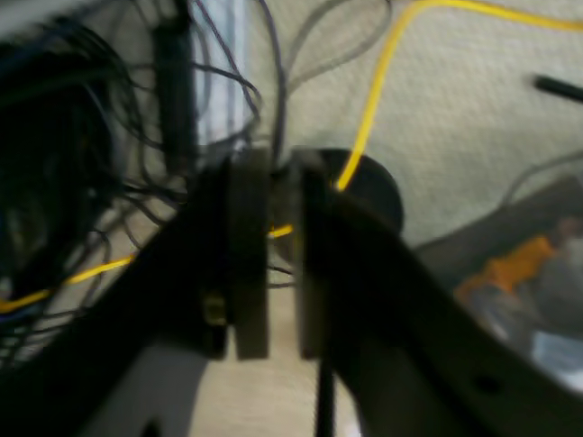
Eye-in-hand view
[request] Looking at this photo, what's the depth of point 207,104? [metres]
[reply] 0.668 metres
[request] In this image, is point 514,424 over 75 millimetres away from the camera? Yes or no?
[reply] no
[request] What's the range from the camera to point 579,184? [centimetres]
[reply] 69.1 centimetres
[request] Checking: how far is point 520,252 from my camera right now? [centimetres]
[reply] 66.8 centimetres
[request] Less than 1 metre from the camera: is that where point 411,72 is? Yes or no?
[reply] yes
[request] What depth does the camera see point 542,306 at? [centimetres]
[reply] 58.2 centimetres
